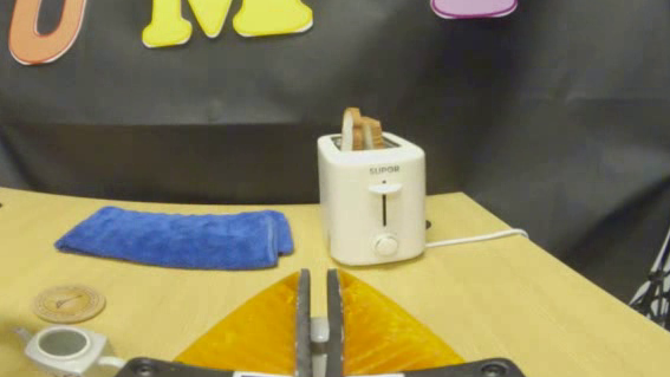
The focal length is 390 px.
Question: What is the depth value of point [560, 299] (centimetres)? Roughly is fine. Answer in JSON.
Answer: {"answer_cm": 37}

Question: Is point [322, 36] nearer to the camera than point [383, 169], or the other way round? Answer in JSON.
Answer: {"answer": "point [383, 169]"}

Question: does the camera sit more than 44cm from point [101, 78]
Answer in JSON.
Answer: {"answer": true}

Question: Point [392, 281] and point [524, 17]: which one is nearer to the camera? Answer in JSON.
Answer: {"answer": "point [392, 281]"}

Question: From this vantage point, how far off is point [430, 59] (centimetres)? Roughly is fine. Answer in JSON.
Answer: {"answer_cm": 64}

